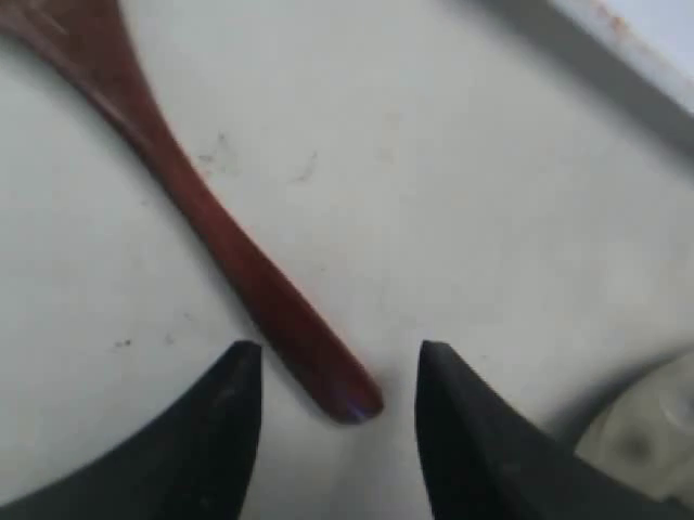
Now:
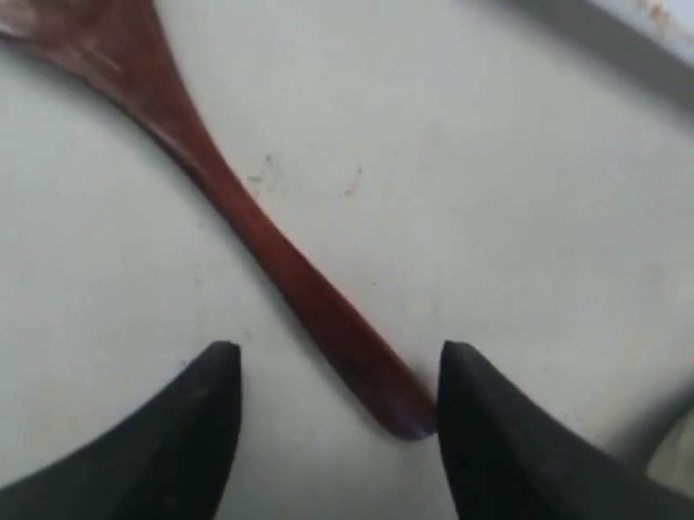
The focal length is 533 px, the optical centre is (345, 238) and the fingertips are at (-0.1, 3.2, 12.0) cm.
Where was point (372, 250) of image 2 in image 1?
[320, 237]
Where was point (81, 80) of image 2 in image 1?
[22, 40]
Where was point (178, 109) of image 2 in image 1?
[127, 80]
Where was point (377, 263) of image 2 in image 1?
[325, 250]
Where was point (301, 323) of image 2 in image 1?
[245, 307]
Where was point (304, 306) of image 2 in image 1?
[248, 289]
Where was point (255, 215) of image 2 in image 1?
[204, 196]
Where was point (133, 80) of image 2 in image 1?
[80, 45]
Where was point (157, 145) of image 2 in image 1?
[101, 116]
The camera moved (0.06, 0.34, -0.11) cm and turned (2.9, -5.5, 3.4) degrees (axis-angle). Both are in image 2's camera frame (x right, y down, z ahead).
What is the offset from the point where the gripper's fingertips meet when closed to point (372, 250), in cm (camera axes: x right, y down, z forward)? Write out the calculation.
In image 1: (320, 237)
Lens distortion: small
Corrected for the turn = (320, 237) rotated by (-2.9, 5.5, -3.4) degrees = (372, 264)
Parallax in y = 264 - 250 = 14 px
Pixels from centre = 264 - 238 = 26 px
Depth = (focal length · move down - pixels from centre · move ahead) / parallax = (533 · 0.34 - 26 · (-0.11)) / 14 = (181.22 - (-2.86)) / 14 = 184.08 / 14 = 13.1 cm
Right of the camera = (x - centre x) · depth / focal length = (372 - 345) · 13.1 / 533 = 0.7 cm
Down from the camera = (y - centre y) · depth / focal length = (250 - 238) · 13.1 / 533 = 0.3 cm
From the fingertips = (right, down, depth) - fingertips = (0.7, 0.3, 13.1) - (-0.1, 3.2, 12.0) = (0.8, -2.9, 1.1) cm
Is that point where the fingertips would close? no
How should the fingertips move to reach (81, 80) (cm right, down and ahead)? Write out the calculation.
In image 1: (22, 40)
Lens distortion: small
Corrected for the turn = (22, 40) rotated by (-2.9, 5.5, -3.4) degrees = (83, 96)
Parallax in y = 96 - 80 = 16 px
Pixels from centre = 96 - 238 = -142 px
Depth = (focal length · move down - pixels from centre · move ahead) / parallax = (533 · 0.34 - (-142) · (-0.11)) / 16 = (181.22 - 15.62) / 16 = 165.6 / 16 = 10.3 cm
Right of the camera = (x - centre x) · depth / focal length = (81 - 345) · 10.3 / 533 = -5.1 cm
Down from the camera = (y - centre y) · depth / focal length = (80 - 238) · 10.3 / 533 = -3.1 cm
From the fingertips = (right, down, depth) - fingertips = (-5.1, -3.1, 10.3) - (-0.1, 3.2, 12.0) = (-5.0, -6.3, -1.7) cm
Is that point where the fingertips would close? no
